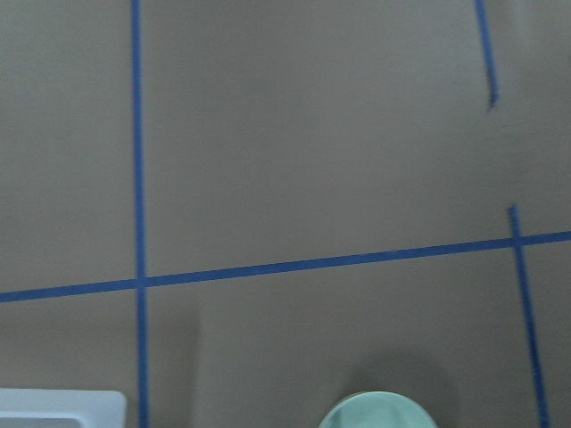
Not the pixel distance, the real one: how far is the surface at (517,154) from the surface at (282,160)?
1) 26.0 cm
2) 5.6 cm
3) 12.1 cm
1

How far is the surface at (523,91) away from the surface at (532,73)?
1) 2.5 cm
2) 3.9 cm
1

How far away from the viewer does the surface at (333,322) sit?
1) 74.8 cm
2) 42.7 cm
2

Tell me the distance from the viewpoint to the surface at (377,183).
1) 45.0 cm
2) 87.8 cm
1

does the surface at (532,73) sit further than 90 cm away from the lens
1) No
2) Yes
1

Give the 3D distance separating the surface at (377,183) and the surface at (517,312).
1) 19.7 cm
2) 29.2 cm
1

